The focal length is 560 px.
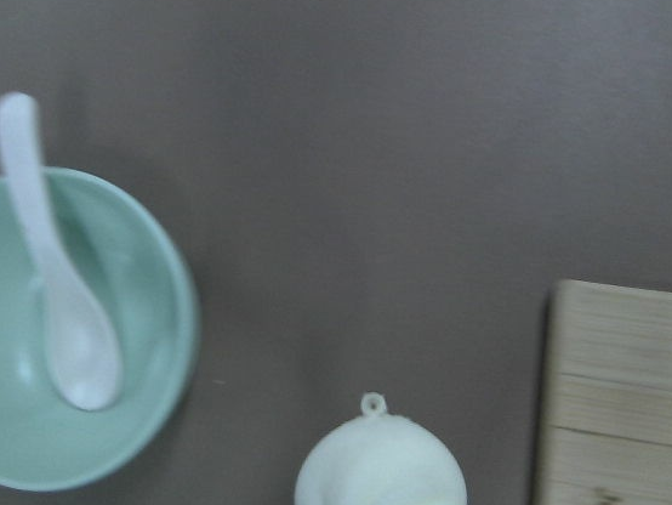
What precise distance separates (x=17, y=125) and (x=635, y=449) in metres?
0.293

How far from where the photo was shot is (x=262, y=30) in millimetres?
297

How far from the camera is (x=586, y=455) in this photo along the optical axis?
9.29 inches

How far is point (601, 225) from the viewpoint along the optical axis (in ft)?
0.858

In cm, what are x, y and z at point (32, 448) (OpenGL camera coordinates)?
(-13.3, -8.6, -24.3)

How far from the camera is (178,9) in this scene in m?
0.305

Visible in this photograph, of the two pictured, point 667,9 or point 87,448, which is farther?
point 667,9

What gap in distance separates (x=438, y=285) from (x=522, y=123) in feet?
0.292

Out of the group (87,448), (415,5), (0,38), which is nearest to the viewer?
(87,448)

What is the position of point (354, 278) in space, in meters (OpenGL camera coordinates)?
(0.009, -0.013, -0.273)

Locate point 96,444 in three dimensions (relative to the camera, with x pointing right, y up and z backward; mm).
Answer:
(-107, -86, -247)

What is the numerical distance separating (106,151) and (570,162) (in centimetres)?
23.7

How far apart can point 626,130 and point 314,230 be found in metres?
0.155

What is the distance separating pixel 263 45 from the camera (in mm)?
296

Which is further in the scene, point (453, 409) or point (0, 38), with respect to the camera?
point (0, 38)

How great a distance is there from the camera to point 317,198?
0.924ft

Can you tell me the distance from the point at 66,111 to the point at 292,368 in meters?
0.188

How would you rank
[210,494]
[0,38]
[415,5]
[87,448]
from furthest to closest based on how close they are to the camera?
[0,38] > [415,5] > [210,494] > [87,448]

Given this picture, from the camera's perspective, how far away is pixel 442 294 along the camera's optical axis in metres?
0.267

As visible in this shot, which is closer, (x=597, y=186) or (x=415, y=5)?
(x=597, y=186)

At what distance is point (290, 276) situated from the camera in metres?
0.278

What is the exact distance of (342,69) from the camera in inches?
11.37
